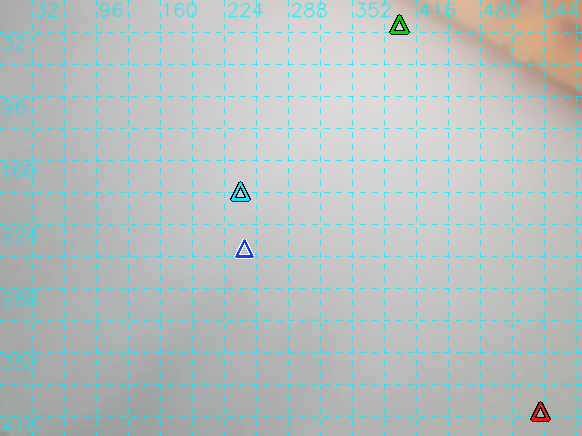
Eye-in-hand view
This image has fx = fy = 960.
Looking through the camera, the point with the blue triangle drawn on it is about 10.7 inches away.
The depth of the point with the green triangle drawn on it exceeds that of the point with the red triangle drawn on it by 2.4 inches.
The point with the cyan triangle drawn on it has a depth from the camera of 11.1 inches.
